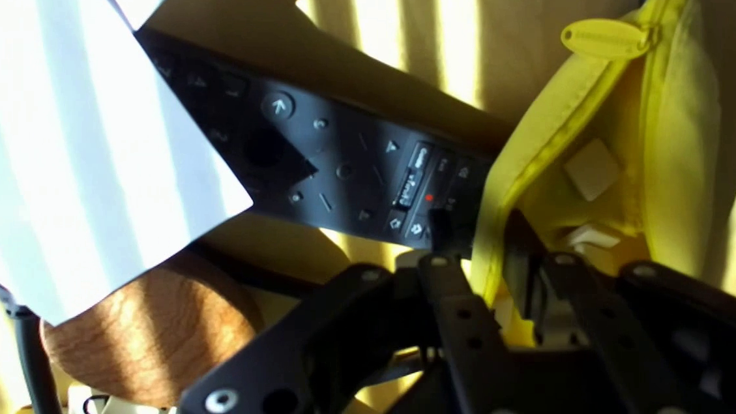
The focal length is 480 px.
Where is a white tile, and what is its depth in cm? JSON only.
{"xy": [592, 169], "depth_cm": 17.2}
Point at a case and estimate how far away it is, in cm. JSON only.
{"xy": [684, 140], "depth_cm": 15.6}
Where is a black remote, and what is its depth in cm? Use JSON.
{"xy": [342, 160], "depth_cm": 15.8}
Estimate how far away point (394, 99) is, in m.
0.177
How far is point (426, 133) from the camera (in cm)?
16.2
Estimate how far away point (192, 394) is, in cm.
8.3
